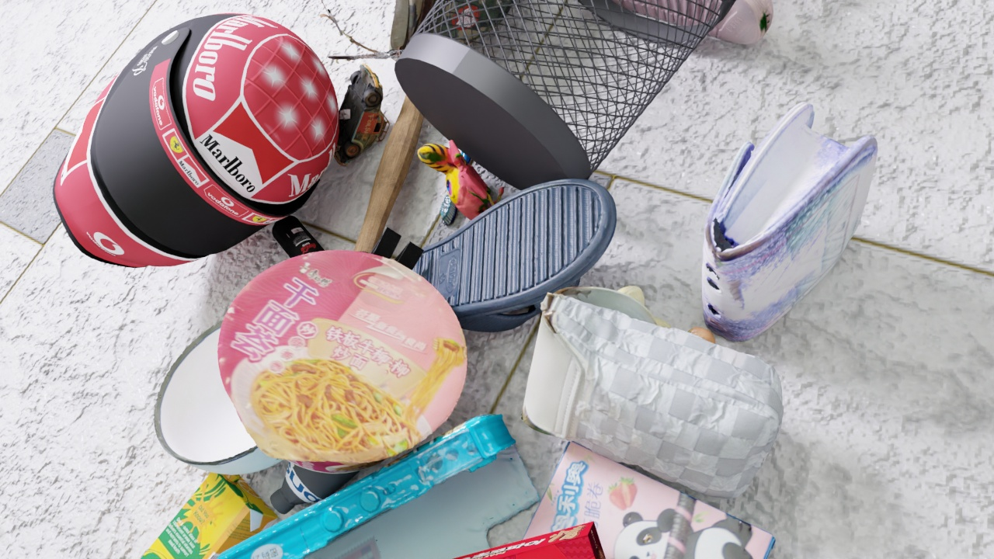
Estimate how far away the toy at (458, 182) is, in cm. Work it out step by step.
Endpoints: (442, 145), (470, 220)
Real size ≈ 7.4 cm
Size in pixels = √((470 - 442)² + (220 - 145)²) = 80 px
Focal length ≈ 710 px
Depth = focal length × real size / size in pixels = 710 × 7.4 / 80 = 65.7 cm
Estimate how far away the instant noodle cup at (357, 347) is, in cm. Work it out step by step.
Endpoints: (217, 359), (466, 359)
Real size ≈ 19.0 cm
Size in pixels = 466 - 217 = 249 px
Depth = focal length × real size / size in pixels = 710 × 19.0 / 249 = 54.2 cm
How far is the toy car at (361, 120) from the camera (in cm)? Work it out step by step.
Endpoints: (363, 64), (354, 158)
Real size ≈ 10.2 cm
Size in pixels = √((363 - 354)² + (158 - 64)²) = 94 px
Depth = focal length × real size / size in pixels = 710 × 10.2 / 94 = 77.0 cm
